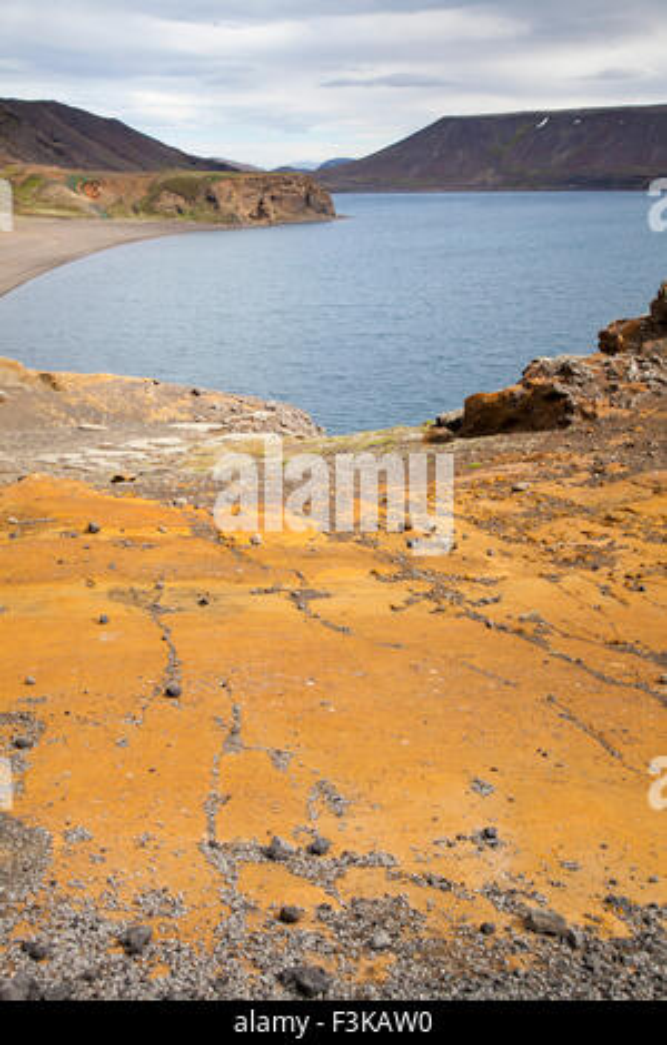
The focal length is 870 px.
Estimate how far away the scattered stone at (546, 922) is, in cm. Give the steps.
Endpoints: (521, 916), (570, 928)
Actual size ≈ 30.1 cm
Size in the image = √((570 − 521)² + (928 − 916)²) = 50 px
Distance = focal length × actual size / size in the image = 870 × 30.1 / 50 = 523.7 cm
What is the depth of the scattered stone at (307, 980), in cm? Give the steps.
Endpoints: (278, 978), (330, 983)
Actual size ≈ 28.3 cm
Size in the image = √((330 − 278)² + (983 − 978)²) = 52 px
Distance = focal length × actual size / size in the image = 870 × 28.3 / 52 = 473.5 cm
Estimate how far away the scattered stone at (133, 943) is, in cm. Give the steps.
Endpoints: (118, 940), (151, 940)
Actual size ≈ 19.3 cm
Size in the image = 151 − 118 = 33 px
Distance = focal length × actual size / size in the image = 870 × 19.3 / 33 = 508.8 cm
